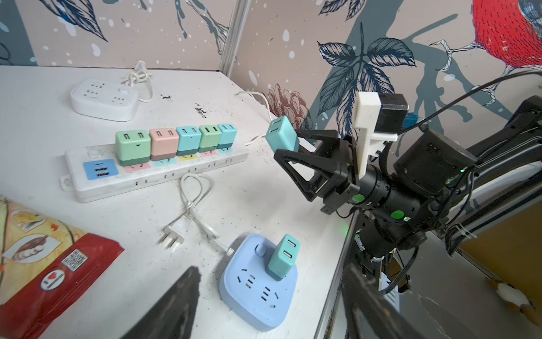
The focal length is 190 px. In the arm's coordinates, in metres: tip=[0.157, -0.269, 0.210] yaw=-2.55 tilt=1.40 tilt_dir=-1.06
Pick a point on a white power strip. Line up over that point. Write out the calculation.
White power strip: pixel (147, 180)
Spot straight below the gripper: below the picture
Offset right in the picture ≈ -0.134 m
Offset up in the picture ≈ 0.189 m
Picture right, in the arm's axes = (cos(yaw), sin(yaw)) = (cos(-2.55), sin(-2.55)) = (-0.830, -0.558)
Picture up, in the arm's axes = (-sin(yaw), cos(yaw)) = (0.558, -0.830)
Move = offset right * picture right + offset up * picture up = -0.134 * (-0.830, -0.558) + 0.189 * (0.558, -0.830) = (0.217, -0.082) m
Goal = tip + move = (0.157, -0.269) + (0.217, -0.082) = (0.374, -0.351) m
Distance to move = sqrt(0.217^2 + (-0.082)^2) = 0.232 m
Already lined up (within 0.02 m)? 0.232 >= 0.02, so no
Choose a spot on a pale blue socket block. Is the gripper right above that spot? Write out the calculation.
Pale blue socket block: pixel (255, 293)
Spot straight below the gripper: below the picture
Offset right in the picture ≈ 0.055 m
Offset up in the picture ≈ 0.059 m
Picture right, in the arm's axes = (cos(yaw), sin(yaw)) = (cos(-2.55), sin(-2.55)) = (-0.830, -0.558)
Picture up, in the arm's axes = (-sin(yaw), cos(yaw)) = (0.558, -0.830)
Move = offset right * picture right + offset up * picture up = 0.055 * (-0.830, -0.558) + 0.059 * (0.558, -0.830) = (-0.013, -0.080) m
Goal = tip + move = (0.157, -0.269) + (-0.013, -0.080) = (0.144, -0.349) m
Distance to move = sqrt((-0.013)^2 + (-0.080)^2) = 0.081 m
Lined up (within 0.02 m)? 0.081 >= 0.02, so no
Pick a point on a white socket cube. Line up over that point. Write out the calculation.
White socket cube: pixel (102, 102)
Spot straight below the gripper: below the picture
Offset right in the picture ≈ -0.273 m
Offset up in the picture ≈ 0.318 m
Picture right, in the arm's axes = (cos(yaw), sin(yaw)) = (cos(-2.55), sin(-2.55)) = (-0.830, -0.558)
Picture up, in the arm's axes = (-sin(yaw), cos(yaw)) = (0.558, -0.830)
Move = offset right * picture right + offset up * picture up = -0.273 * (-0.830, -0.558) + 0.318 * (0.558, -0.830) = (0.404, -0.112) m
Goal = tip + move = (0.157, -0.269) + (0.404, -0.112) = (0.561, -0.381) m
Distance to move = sqrt(0.404^2 + (-0.112)^2) = 0.419 m
Already lined up (within 0.02 m)? 0.419 >= 0.02, so no
